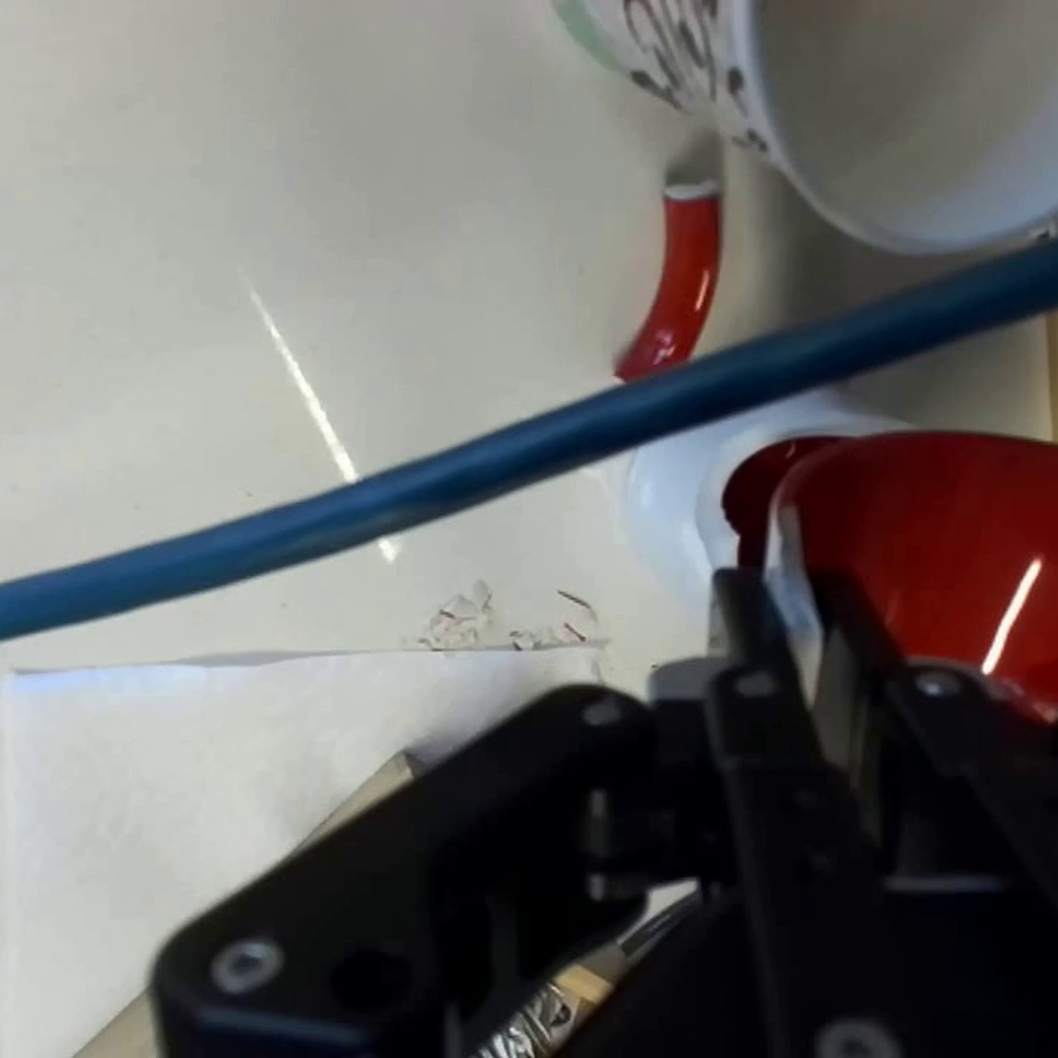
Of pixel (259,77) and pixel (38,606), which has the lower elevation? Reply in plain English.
The one that's lower is pixel (259,77).
